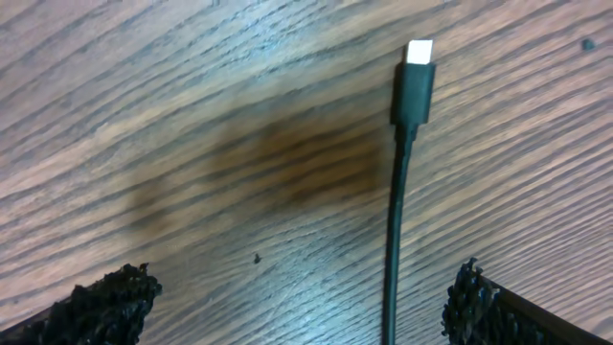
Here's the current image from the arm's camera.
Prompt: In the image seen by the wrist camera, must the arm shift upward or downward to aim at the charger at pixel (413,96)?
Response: Up

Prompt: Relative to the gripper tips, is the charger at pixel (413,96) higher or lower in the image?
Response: Higher

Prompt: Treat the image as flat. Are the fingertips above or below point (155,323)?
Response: Above

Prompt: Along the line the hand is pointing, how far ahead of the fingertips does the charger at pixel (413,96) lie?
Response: 3.5 cm

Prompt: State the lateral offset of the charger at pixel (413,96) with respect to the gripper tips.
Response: 3.7 cm to the right

